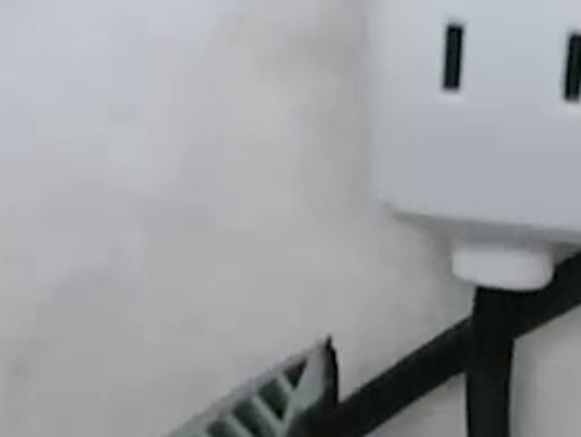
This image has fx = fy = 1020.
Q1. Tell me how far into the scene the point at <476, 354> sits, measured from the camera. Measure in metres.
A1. 0.115 m

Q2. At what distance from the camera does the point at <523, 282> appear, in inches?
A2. 4.3 in

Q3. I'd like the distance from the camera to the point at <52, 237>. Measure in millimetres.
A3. 118 mm

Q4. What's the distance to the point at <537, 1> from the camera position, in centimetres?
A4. 9.6 cm

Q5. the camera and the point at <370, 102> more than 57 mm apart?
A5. Yes

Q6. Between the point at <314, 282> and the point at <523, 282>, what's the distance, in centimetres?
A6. 2.3 cm

